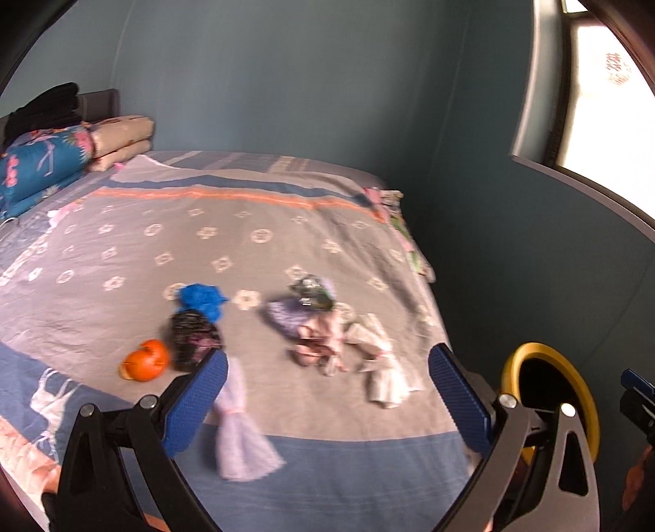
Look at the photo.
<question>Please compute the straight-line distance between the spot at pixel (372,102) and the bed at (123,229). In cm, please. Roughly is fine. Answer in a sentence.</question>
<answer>The spot at pixel (372,102) and the bed at (123,229) are 151 cm apart.</answer>
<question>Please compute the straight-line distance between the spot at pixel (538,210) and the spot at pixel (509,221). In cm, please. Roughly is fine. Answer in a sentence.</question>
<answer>The spot at pixel (538,210) and the spot at pixel (509,221) are 15 cm apart.</answer>
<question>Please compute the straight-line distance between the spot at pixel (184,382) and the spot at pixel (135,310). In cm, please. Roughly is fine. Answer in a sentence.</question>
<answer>The spot at pixel (184,382) and the spot at pixel (135,310) are 36 cm apart.</answer>
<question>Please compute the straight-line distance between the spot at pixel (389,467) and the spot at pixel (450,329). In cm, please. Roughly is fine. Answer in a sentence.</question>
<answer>The spot at pixel (389,467) and the spot at pixel (450,329) are 92 cm apart.</answer>
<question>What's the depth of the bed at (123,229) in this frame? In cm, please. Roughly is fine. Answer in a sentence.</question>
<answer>The distance from the camera to the bed at (123,229) is 48 cm.</answer>
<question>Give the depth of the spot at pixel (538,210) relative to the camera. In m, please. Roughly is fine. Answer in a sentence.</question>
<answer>The camera sees the spot at pixel (538,210) at a depth of 0.56 m.</answer>
